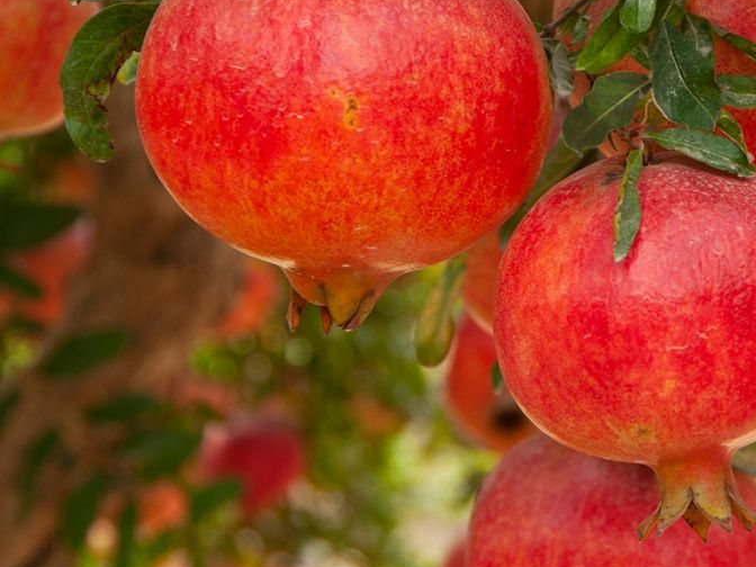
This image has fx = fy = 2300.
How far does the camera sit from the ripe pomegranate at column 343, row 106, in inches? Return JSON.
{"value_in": 22}

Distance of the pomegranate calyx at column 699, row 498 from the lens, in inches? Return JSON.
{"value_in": 23}

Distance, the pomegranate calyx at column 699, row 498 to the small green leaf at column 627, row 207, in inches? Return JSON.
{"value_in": 3}

